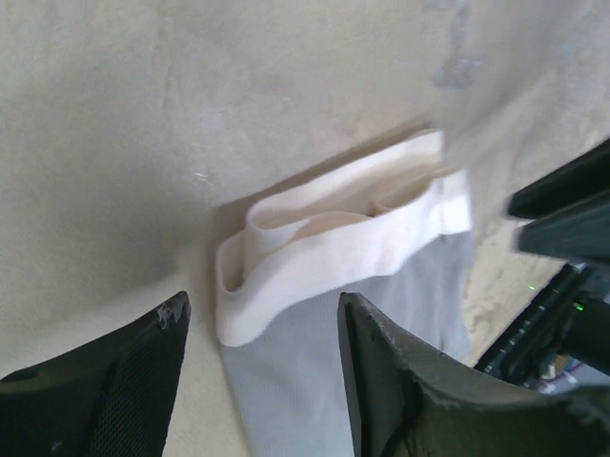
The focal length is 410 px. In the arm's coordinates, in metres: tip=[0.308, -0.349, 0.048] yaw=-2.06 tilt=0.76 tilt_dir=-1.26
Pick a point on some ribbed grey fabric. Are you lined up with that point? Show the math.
Ribbed grey fabric: at (283, 368)
Where the gripper would land if lowered vertically: (245, 281)
Gap right in the image ≈ 0.029 m
Gap up in the image ≈ -0.065 m
Image right, in the arm's axes = (cos(yaw), sin(yaw)) = (cos(-2.06), sin(-2.06)) = (-0.470, -0.883)
Image up, in the arm's axes = (-sin(yaw), cos(yaw)) = (0.883, -0.470)
Move = gap right × image right + gap up × image up = 0.029 × (-0.470, -0.883) + (-0.065) × (0.883, -0.470) = (-0.071, 0.005) m
Goal = tip + move = (0.308, -0.349) + (-0.071, 0.005) = (0.237, -0.344) m
Distance to move = √((-0.071)² + 0.005²) = 0.071 m
Lined up (within 0.02 m)? 0.071 ≥ 0.02, so no
